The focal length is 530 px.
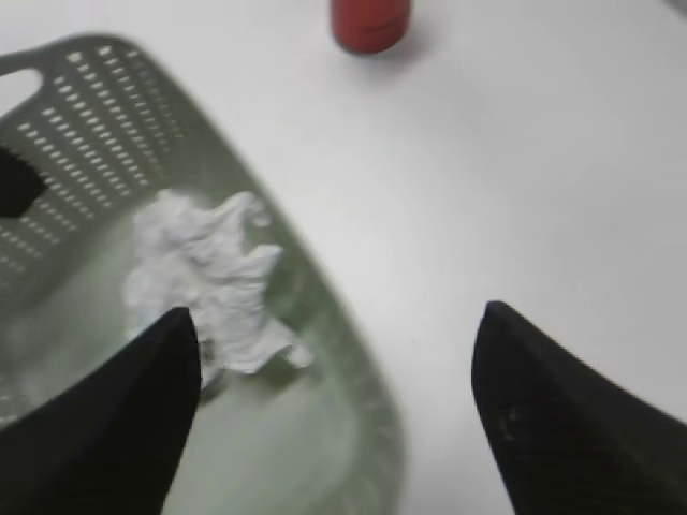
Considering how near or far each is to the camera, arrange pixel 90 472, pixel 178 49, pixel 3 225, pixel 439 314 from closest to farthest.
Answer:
pixel 90 472, pixel 3 225, pixel 439 314, pixel 178 49

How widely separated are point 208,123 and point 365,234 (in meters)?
0.121

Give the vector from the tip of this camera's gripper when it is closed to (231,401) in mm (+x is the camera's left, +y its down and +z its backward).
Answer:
(56, 57, -144)

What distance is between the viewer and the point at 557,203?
12.18 inches

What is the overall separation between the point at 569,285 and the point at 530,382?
0.223 metres

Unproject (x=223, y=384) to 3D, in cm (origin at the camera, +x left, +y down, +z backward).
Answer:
(6.2, 7.5, -26.9)

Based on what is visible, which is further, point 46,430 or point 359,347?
point 359,347

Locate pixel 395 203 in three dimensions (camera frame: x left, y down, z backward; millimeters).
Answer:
(-30, -21, -318)

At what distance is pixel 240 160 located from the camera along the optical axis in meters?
0.325

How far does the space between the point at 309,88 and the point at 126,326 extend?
0.184 m

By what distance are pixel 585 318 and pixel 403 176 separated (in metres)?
0.130

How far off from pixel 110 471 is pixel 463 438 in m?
0.232

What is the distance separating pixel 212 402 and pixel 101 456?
0.201m

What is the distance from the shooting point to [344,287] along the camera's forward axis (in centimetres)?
30.3

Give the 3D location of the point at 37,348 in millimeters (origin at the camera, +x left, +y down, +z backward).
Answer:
(158, 57, -272)

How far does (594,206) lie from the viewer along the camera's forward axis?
307mm

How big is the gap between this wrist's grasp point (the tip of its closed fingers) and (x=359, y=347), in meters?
0.173

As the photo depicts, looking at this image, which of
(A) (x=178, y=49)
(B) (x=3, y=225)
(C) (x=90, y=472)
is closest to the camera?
(C) (x=90, y=472)

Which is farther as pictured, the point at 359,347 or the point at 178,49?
the point at 178,49

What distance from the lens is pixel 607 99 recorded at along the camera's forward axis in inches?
12.83

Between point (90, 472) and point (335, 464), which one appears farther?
point (335, 464)

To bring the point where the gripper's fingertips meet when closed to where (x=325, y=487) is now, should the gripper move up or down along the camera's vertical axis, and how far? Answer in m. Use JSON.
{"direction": "down", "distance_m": 0.096}

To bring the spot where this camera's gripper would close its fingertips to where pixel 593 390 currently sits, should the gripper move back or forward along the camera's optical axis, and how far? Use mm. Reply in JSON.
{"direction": "back", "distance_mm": 37}

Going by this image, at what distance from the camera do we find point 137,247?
287 millimetres

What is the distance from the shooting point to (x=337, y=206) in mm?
320

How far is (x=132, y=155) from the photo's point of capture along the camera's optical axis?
277 mm

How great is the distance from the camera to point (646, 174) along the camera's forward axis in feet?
1.018
